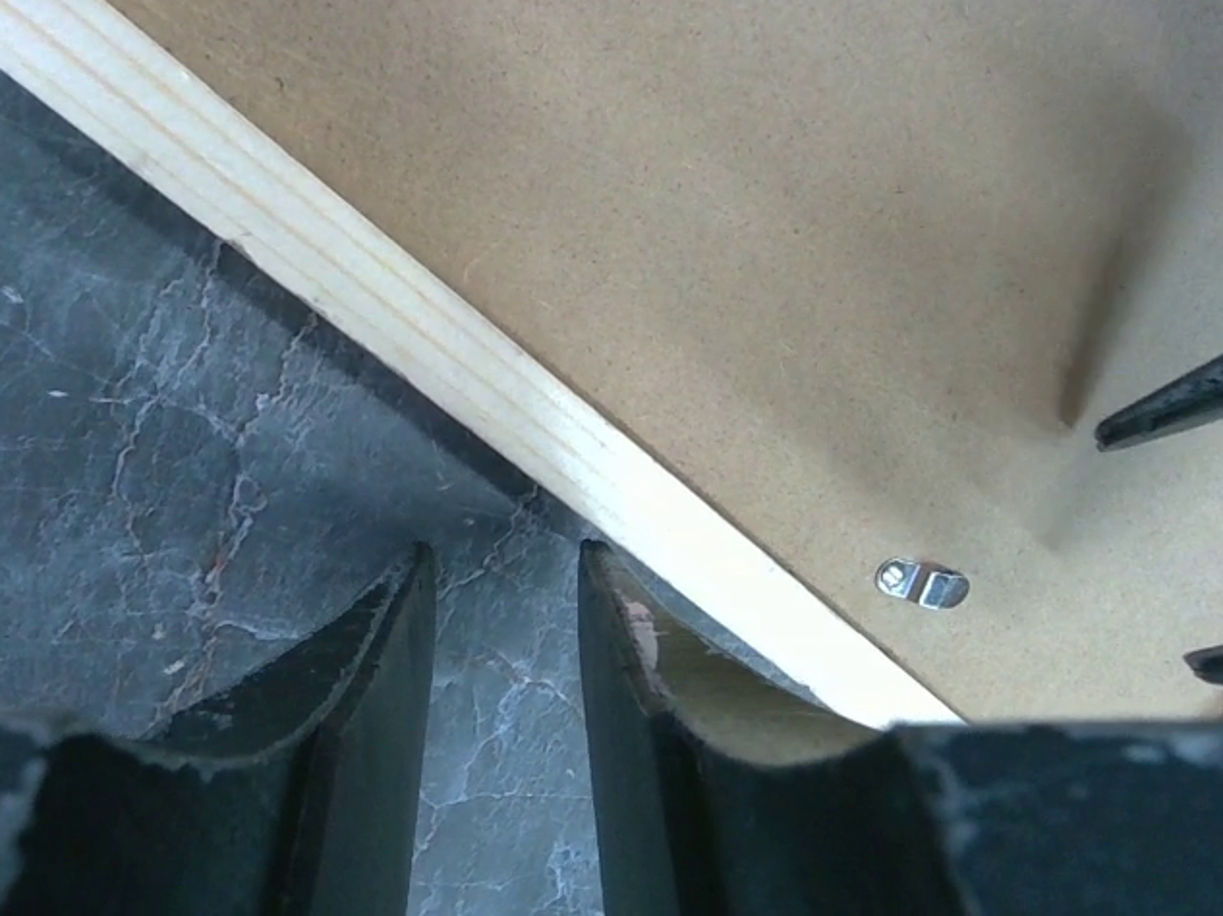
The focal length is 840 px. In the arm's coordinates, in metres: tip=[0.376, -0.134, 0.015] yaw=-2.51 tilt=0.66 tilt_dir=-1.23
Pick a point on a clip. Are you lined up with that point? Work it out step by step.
Clip: pixel (922, 584)
Where the gripper would land if it went straight down: (495, 546)
Error right in the image ≈ 0.088 m
Error up in the image ≈ -0.014 m
Image right, in the arm's axes = (cos(yaw), sin(yaw)) = (cos(-2.51), sin(-2.51)) = (-0.807, -0.590)
Image up, in the arm's axes = (-sin(yaw), cos(yaw)) = (0.590, -0.807)
Move = error right · image right + error up · image up = 0.088 · (-0.807, -0.590) + (-0.014) · (0.590, -0.807) = (-0.079, -0.041) m
Target = tip + move = (0.376, -0.134) + (-0.079, -0.041) = (0.297, -0.175) m
Distance to move = √((-0.079)² + (-0.041)²) = 0.089 m
Lined up (within 0.02 m)? 0.089 ≥ 0.02, so no
